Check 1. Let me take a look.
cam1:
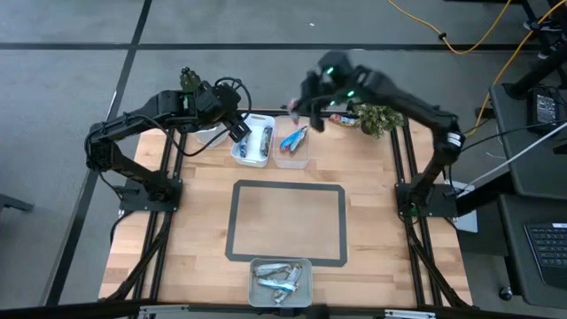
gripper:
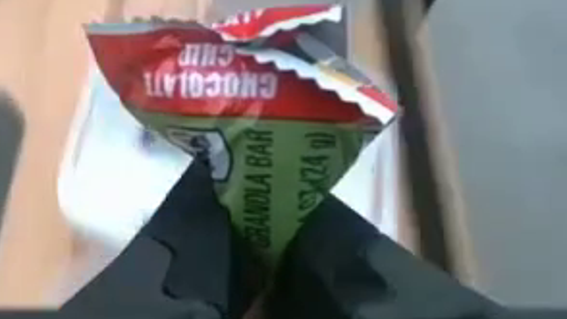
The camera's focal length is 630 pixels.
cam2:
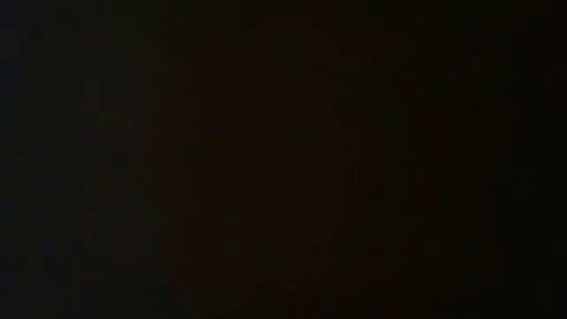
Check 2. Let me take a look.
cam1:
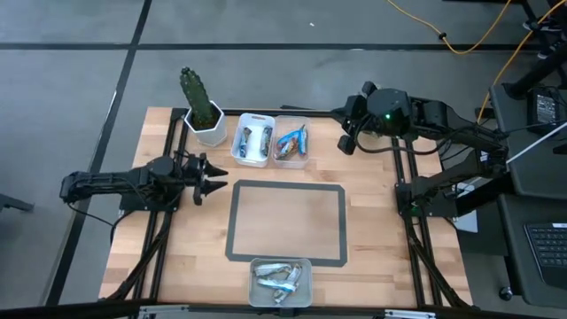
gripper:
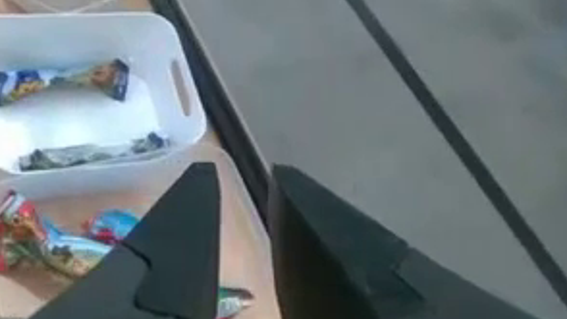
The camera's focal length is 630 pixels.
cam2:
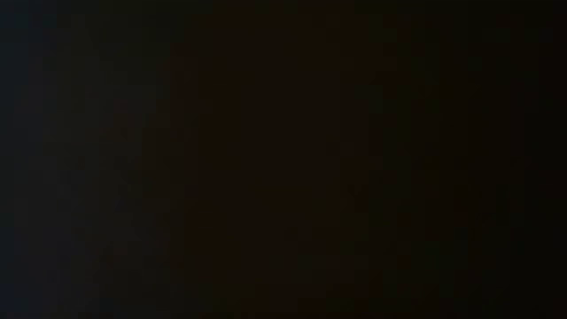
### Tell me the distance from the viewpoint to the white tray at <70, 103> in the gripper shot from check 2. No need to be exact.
553 mm

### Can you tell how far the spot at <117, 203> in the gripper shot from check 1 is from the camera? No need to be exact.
439 mm

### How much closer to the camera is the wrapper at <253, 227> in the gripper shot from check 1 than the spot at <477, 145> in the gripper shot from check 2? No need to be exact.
2014 mm

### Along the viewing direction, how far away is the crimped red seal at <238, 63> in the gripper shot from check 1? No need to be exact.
81 mm

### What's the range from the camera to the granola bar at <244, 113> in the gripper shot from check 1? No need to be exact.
81 mm

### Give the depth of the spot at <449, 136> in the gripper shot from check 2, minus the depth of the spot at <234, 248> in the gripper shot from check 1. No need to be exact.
1986 mm

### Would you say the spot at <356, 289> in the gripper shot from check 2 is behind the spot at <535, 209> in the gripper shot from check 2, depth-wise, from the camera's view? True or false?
false

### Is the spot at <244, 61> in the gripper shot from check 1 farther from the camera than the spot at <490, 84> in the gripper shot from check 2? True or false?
false

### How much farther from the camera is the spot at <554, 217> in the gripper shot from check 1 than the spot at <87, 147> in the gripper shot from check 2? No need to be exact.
1043 mm

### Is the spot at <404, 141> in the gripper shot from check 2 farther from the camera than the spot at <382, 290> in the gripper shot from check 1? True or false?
true

